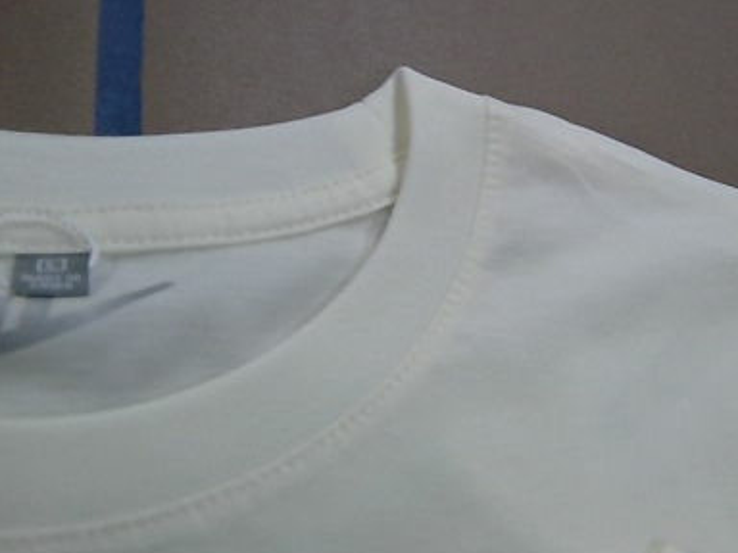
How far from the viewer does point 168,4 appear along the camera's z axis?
0.220 metres

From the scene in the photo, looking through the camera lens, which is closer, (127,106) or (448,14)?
(127,106)

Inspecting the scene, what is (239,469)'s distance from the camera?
18.3 cm

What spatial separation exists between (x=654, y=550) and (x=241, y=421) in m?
0.097

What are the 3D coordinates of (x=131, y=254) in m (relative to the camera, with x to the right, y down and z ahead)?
(-0.050, -0.005, 0.193)

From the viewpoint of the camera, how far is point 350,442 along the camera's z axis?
7.52 inches

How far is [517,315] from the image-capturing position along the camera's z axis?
0.213 metres

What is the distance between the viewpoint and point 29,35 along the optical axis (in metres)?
0.207

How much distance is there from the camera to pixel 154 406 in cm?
18.3

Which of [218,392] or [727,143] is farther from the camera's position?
[727,143]

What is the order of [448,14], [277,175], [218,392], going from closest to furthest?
[218,392]
[277,175]
[448,14]

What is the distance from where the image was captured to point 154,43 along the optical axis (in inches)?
8.46

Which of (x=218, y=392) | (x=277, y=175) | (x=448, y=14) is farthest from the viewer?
(x=448, y=14)

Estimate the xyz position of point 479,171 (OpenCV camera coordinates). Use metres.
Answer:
(0.028, -0.026, 0.222)

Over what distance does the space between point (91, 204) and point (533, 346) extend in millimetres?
104

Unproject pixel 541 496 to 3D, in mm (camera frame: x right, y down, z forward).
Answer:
(38, 49, 198)

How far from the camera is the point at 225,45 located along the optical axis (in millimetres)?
220

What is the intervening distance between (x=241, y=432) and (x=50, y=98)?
86 millimetres

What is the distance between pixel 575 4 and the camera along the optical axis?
0.258 m

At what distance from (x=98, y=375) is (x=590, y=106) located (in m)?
0.148

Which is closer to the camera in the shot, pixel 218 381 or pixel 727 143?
pixel 218 381

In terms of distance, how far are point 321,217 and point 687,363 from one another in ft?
0.324
